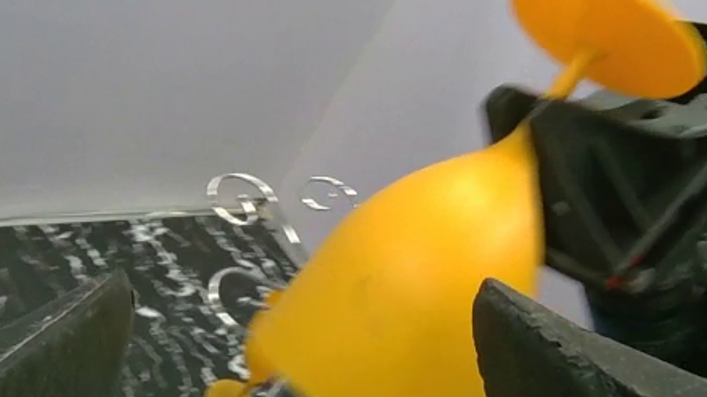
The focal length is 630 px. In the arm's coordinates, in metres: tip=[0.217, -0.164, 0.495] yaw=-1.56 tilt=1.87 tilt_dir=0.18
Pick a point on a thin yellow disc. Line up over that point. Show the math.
Thin yellow disc: pixel (616, 37)
Going straight down, the gripper lands: below the picture
Error right in the picture ≈ 0.075 m
Error up in the picture ≈ 0.092 m
Picture right, in the arm's axes = (cos(yaw), sin(yaw)) = (cos(-1.56), sin(-1.56)) = (0.011, -1.000)
Picture up, in the arm's axes = (-sin(yaw), cos(yaw)) = (1.000, 0.011)
Move = error right · picture right + error up · picture up = 0.075 · (0.011, -1.000) + 0.092 · (1.000, 0.011) = (0.093, -0.074) m
New position = tip + move = (0.217, -0.164) + (0.093, -0.074) = (0.310, -0.238) m
Length of the move = √(0.093² + (-0.074)²) = 0.119 m
Lined up to begin with (within 0.02 m)? 0.119 ≥ 0.02, so no
